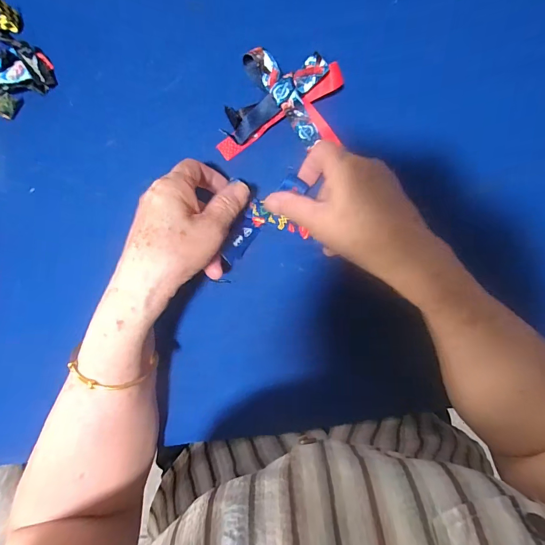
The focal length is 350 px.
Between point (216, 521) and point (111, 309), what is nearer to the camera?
point (216, 521)

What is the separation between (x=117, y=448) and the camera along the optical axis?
0.910 feet

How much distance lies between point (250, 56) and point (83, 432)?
0.345 meters

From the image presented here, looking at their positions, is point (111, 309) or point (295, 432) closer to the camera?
point (111, 309)

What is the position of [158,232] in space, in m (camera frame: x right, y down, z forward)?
(-0.083, -0.029, 0.253)

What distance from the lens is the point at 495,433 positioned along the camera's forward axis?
0.289 m

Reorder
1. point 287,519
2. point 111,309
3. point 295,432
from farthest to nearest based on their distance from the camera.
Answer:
point 295,432
point 111,309
point 287,519

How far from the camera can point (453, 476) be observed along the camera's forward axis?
19.2 cm

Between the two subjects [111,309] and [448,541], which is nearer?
[448,541]

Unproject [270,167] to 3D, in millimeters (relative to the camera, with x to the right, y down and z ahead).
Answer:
(-2, -107, 354)

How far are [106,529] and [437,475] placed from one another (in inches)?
10.38

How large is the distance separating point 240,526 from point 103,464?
152mm

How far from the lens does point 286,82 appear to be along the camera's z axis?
0.323 m

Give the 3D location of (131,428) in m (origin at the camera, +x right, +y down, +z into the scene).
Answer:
(-0.114, 0.127, 0.282)

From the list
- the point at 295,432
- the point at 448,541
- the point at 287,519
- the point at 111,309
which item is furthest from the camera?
the point at 295,432

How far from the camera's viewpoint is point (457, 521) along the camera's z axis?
16.8cm

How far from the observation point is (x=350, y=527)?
0.184 metres

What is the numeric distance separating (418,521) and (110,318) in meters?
0.227

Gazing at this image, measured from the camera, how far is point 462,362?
0.277m

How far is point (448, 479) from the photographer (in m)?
0.192

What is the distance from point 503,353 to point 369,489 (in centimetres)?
14.5

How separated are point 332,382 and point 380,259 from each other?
146mm

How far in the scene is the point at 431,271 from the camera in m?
0.251
